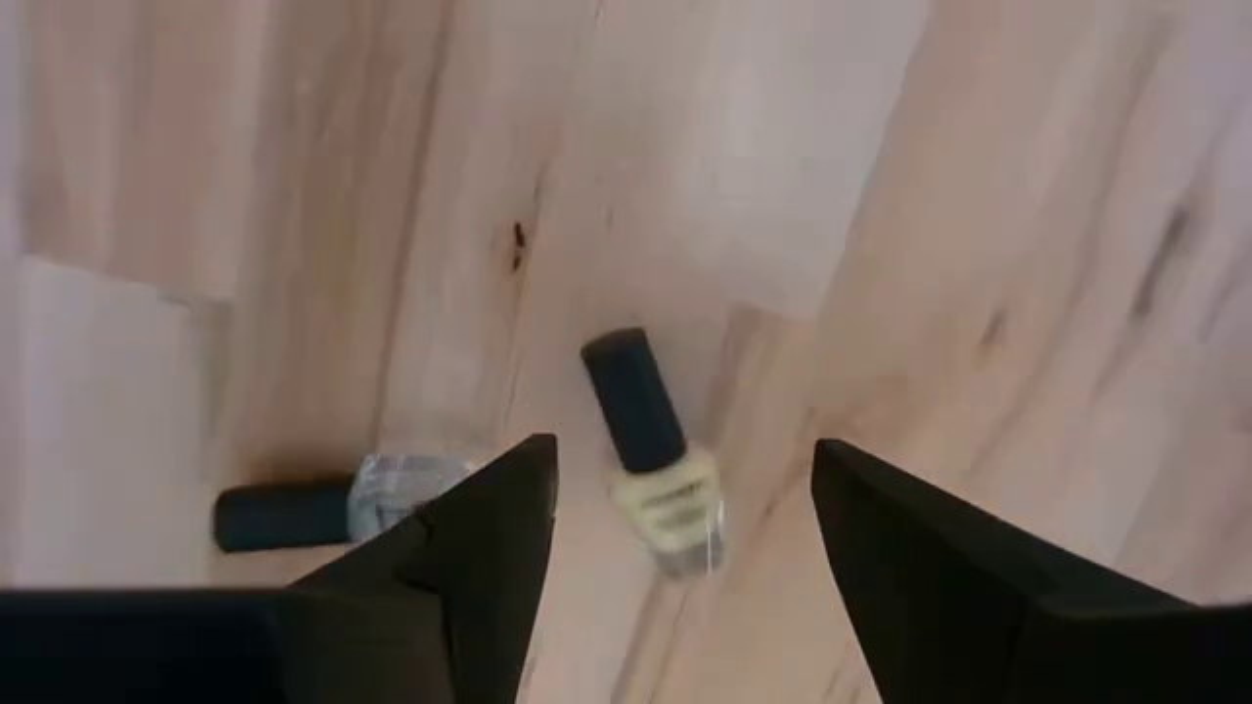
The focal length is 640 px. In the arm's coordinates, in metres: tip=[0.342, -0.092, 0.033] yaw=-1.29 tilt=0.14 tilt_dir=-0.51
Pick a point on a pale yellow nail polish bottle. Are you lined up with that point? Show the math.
Pale yellow nail polish bottle: at (656, 460)
Where the gripper would land: (653, 392)
Gap right in the image ≈ 0.000 m
Gap up in the image ≈ -0.017 m
Image right, in the arm's axes = (cos(yaw), sin(yaw)) = (cos(-1.29), sin(-1.29)) = (0.277, -0.961)
Image up, in the arm's axes = (-sin(yaw), cos(yaw)) = (0.961, 0.277)
Move = gap right × image right + gap up × image up = 0.000 × (0.277, -0.961) + (-0.017) × (0.961, 0.277) = (-0.016, -0.005) m
Goal = tip + move = (0.342, -0.092) + (-0.016, -0.005) = (0.326, -0.097) m
Length of the move = √((-0.016)² + (-0.005)²) = 0.017 m
Lined up (within 0.02 m)? 0.017 < 0.02, so yes
